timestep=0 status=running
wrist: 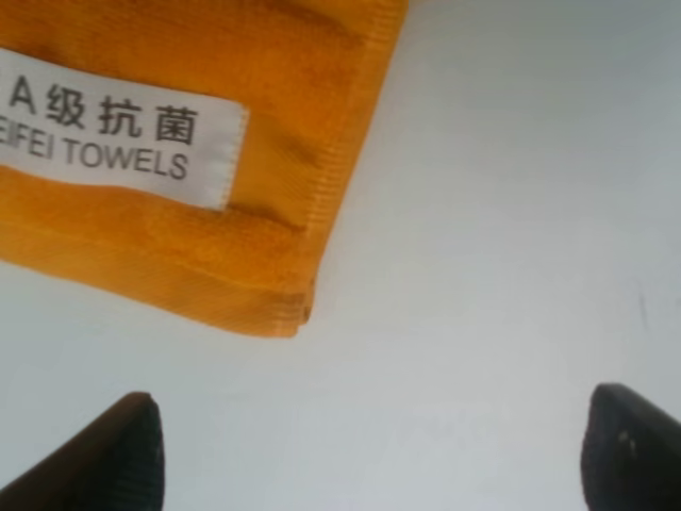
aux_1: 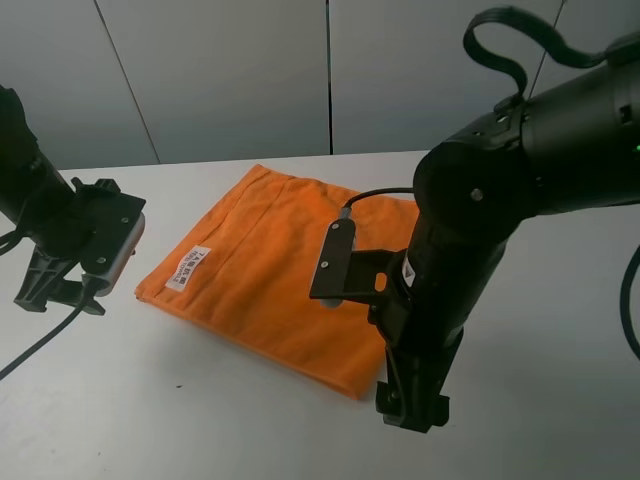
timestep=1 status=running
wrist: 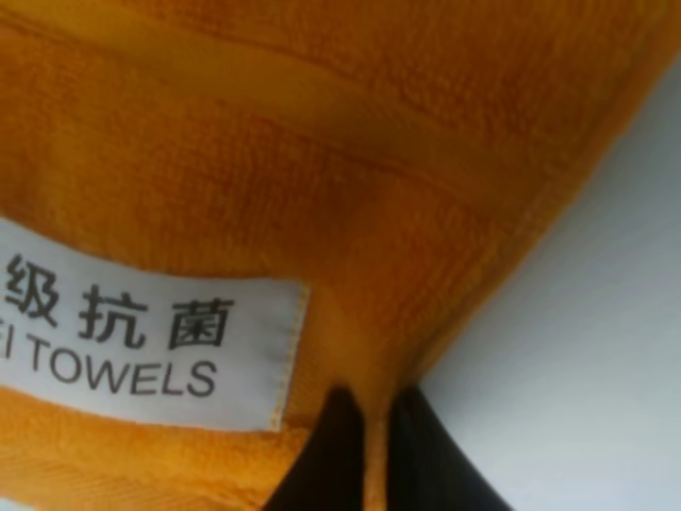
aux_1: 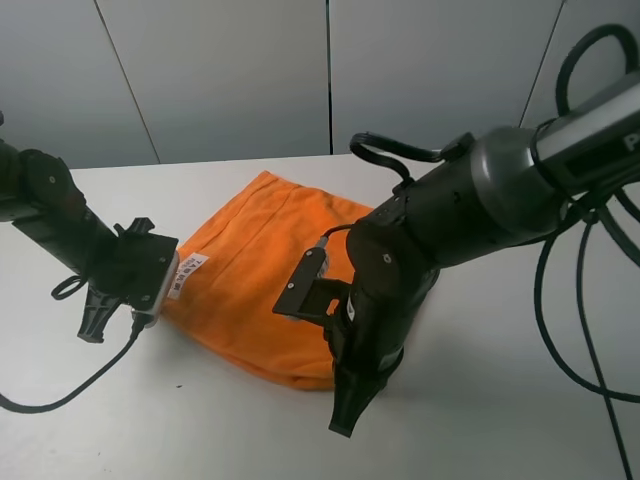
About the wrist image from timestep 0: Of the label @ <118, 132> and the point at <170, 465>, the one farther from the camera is the point at <170, 465>.
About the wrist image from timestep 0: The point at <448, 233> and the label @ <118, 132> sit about 88 mm from each other.
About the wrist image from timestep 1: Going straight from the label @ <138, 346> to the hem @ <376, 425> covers 39 mm.
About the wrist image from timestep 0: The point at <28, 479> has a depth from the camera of 91 mm.
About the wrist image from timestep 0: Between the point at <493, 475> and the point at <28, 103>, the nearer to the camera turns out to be the point at <28, 103>.
